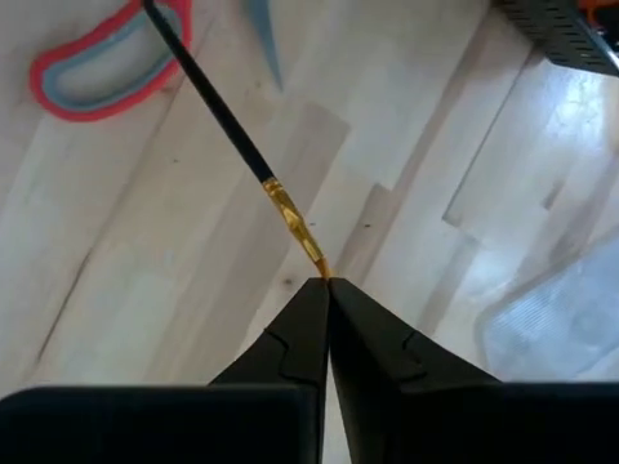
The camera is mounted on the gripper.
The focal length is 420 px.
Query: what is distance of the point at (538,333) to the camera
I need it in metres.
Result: 0.34 metres.
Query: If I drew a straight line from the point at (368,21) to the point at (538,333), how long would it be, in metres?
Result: 0.28 metres.
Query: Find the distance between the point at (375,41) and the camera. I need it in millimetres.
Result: 222 millimetres.
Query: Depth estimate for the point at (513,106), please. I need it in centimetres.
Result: 27 centimetres.
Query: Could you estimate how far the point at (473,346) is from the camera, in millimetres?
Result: 317 millimetres.
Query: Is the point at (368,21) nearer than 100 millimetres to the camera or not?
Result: Nope.
